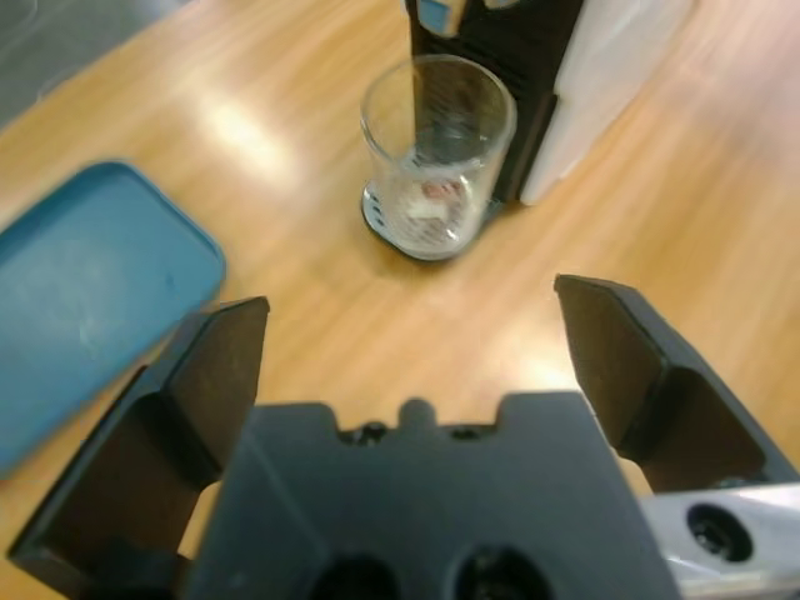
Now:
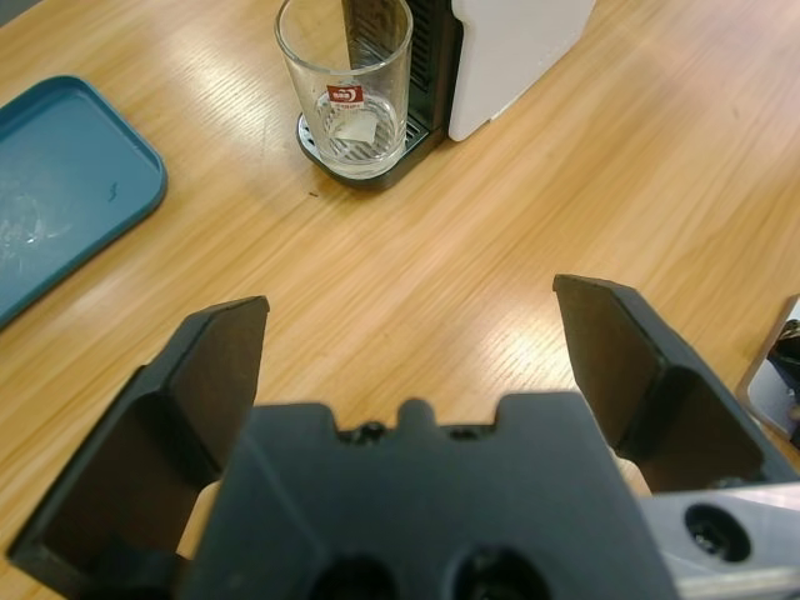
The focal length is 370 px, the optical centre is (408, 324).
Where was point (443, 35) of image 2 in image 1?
[536, 113]
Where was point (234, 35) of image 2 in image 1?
[282, 108]
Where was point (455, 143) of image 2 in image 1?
[525, 206]
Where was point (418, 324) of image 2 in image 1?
hidden
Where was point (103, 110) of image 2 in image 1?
[152, 195]
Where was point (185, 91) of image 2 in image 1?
[237, 171]
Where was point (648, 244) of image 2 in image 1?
[752, 306]
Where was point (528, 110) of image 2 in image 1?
[598, 165]
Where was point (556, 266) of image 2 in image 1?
hidden
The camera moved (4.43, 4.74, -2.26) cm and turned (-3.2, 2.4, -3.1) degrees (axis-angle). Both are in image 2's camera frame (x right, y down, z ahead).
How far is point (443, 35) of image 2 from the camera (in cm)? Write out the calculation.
In image 1: (536, 113)
Lens distortion: small
With the camera's turn undone = (536, 113) rotated by (3.2, -2.4, 3.1) degrees = (535, 95)
Disparity in x = 535 − 443 = 92 px
Pixels from centre = 535 − 408 = 127 px
Depth = (focal length × move right − pixels from centre × move ahead) ÷ disparity = (370 × 4.43 − 127 × (-2.26)) ÷ 92 = (1639.1 − (-287.02)) ÷ 92 = 1926.12 ÷ 92 = 20.9 cm
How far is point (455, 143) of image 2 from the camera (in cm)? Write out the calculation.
In image 1: (525, 206)
Lens distortion: small
With the camera's turn undone = (525, 206) rotated by (3.2, -2.4, 3.1) degrees = (517, 191)
Disparity in x = 517 − 455 = 62 px
Pixels from centre = 517 − 408 = 109 px
Depth = (focal length × move right − pixels from centre × move ahead) ÷ disparity = (370 × 4.43 − 109 × (-2.26)) ÷ 62 = (1639.1 − (-246.34)) ÷ 62 = 1885.44 ÷ 62 = 30.4 cm
